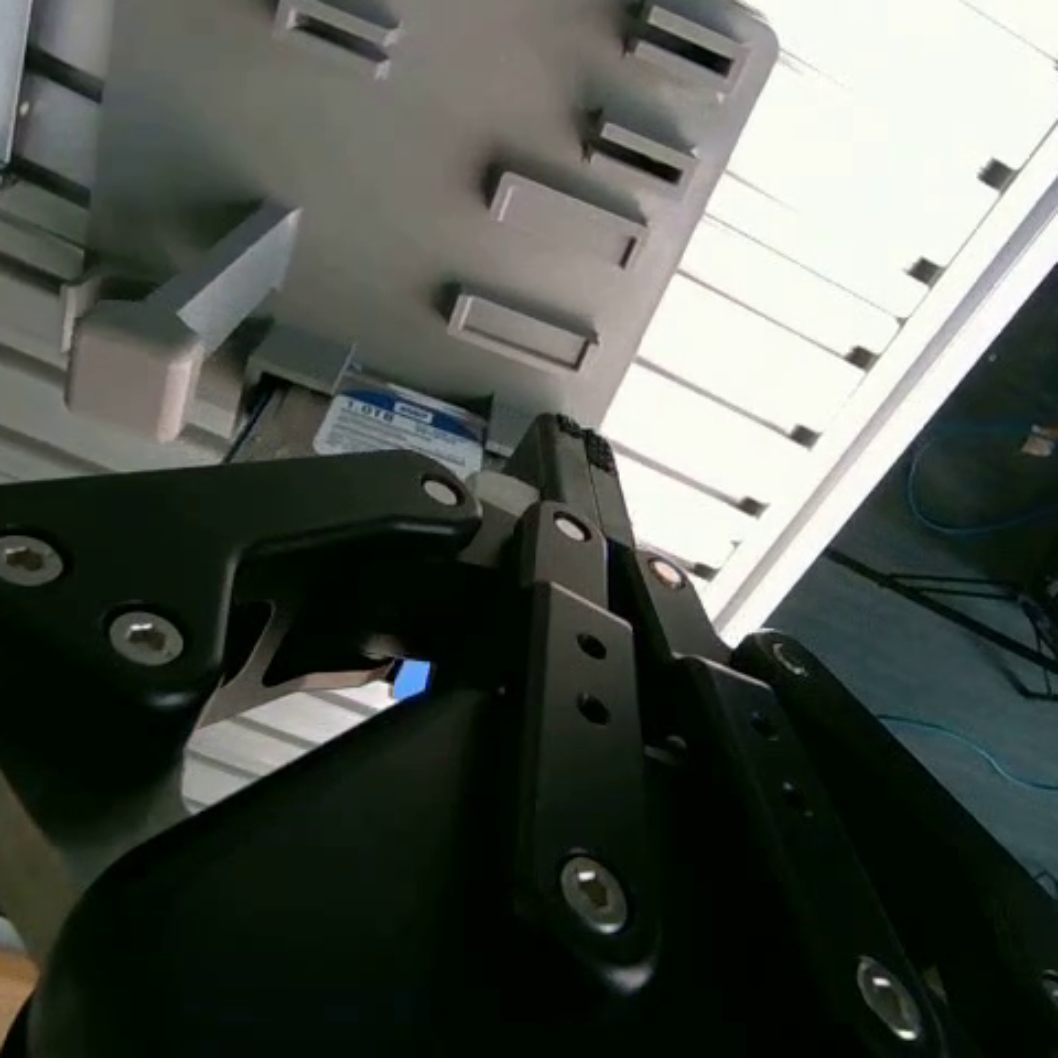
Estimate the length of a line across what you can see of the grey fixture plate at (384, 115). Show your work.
True size ≈ 22.3 cm
Opposite edges: (99, 138), (700, 216)
Size in pixels = sqrt((700 - 99)^2 + (216 - 138)^2) = 606 px
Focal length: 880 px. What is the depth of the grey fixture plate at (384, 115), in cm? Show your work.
Distance = focal length * true size / size in pixels = 880 * 22.3 / 606 = 32.4 cm
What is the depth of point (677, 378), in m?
0.362
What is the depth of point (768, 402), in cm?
36.7
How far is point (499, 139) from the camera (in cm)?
31.0
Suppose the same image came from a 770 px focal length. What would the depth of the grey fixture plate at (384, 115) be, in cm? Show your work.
Distance = focal length * true size / size in pixels = 770 * 22.3 / 606 = 28.3 cm
